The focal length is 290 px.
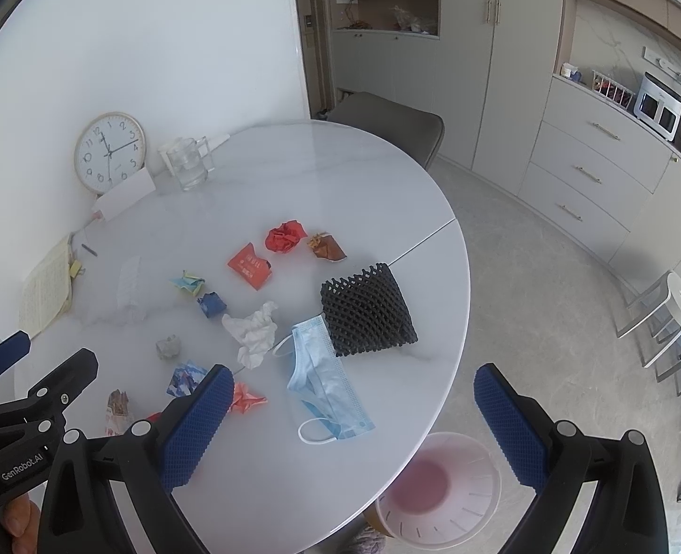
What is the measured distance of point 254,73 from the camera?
2.606 feet

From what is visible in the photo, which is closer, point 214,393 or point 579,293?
point 214,393

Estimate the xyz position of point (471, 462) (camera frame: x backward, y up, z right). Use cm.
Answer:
(-49.1, -40.1, 28.0)

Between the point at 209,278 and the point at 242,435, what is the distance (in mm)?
279

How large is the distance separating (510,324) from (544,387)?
33.4 centimetres

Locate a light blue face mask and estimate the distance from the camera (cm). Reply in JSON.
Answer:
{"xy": [327, 384], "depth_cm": 35.1}

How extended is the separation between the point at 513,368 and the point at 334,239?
100.3 centimetres

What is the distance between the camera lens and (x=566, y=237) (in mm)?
1454

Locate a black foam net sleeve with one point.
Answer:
[365, 316]

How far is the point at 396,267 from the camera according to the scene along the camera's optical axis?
0.46 meters

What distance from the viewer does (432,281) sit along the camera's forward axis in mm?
436

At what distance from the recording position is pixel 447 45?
134.3cm

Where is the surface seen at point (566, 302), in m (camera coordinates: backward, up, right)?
(-1.179, -0.123, 1.178)

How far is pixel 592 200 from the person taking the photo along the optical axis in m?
1.17

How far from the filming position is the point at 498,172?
1668mm

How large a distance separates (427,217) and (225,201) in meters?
0.45

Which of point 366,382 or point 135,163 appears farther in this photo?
point 135,163

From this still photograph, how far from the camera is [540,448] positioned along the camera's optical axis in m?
0.06

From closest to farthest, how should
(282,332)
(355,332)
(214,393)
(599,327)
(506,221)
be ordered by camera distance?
(214,393) < (355,332) < (282,332) < (599,327) < (506,221)

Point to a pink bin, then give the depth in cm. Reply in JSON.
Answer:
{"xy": [440, 489], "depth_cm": 54.2}
